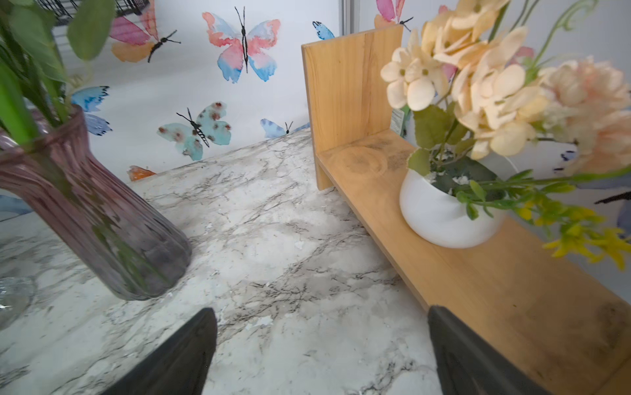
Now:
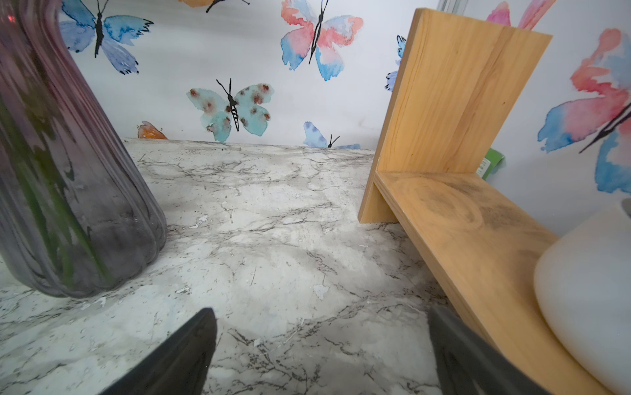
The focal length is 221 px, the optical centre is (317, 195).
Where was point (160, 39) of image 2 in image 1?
[118, 97]
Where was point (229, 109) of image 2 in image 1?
[195, 132]
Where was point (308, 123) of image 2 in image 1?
[263, 120]
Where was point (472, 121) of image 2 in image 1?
[371, 97]
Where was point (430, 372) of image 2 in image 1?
[369, 266]
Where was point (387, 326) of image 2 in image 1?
[343, 250]
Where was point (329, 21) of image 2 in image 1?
[251, 32]
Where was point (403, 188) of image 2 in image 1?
[335, 161]
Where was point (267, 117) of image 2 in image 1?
[228, 127]
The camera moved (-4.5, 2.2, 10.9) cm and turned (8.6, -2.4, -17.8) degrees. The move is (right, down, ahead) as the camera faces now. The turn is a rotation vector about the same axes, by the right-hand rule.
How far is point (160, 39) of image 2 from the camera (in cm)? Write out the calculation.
In image 1: (118, 97)
Lens distortion: small, but non-square pixels can throw off triangulation
Estimated depth: about 35.8 cm
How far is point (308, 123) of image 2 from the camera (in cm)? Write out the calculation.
In image 1: (263, 120)
Lens distortion: small
With the camera's turn undone = (263, 120) rotated by (-8.6, 2.4, 17.8) degrees = (294, 145)
Shift in y = 145 - 123 = 22 px
Pixels from centre = 145 - 195 = -50 px
Depth = (focal length * move down - pixels from centre * move ahead) / shift = (221 * 2.2 - (-50) * 10.9) / 22 = (486.2 - (-545)) / 22 = 1031.2 / 22 = 46.9 cm
